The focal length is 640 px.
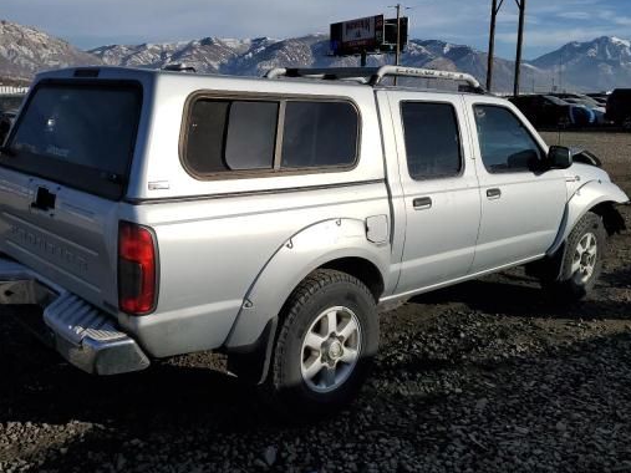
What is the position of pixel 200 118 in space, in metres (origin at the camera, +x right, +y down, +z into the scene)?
(-0.56, -0.57, 3.13)

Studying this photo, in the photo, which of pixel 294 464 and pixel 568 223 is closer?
pixel 294 464

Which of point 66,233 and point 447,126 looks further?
point 447,126

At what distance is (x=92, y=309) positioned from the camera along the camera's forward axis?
3.18 meters

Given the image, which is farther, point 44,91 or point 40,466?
point 44,91

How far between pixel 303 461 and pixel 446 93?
8.72 ft

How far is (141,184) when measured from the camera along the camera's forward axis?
9.41ft

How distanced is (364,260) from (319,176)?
24.4 inches

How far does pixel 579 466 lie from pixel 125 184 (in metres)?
2.66

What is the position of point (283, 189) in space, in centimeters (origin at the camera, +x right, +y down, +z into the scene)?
(-17, -24, 337)

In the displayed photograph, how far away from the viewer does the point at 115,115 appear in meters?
3.21

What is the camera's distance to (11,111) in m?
22.0

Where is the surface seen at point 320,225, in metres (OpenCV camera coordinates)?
(0.03, -0.06, 3.48)

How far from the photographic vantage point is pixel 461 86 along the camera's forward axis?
5130mm

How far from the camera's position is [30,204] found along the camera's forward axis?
3.53m

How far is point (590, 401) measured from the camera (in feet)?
13.1

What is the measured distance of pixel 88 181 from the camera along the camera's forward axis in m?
3.14

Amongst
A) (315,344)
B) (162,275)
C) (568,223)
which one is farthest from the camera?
(568,223)

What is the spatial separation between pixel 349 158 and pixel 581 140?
2411cm

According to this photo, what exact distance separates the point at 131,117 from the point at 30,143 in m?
1.14

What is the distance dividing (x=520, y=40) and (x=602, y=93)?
98.9 feet

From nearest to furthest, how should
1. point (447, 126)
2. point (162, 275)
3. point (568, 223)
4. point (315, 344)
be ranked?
1. point (162, 275)
2. point (315, 344)
3. point (447, 126)
4. point (568, 223)

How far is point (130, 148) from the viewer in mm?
2991
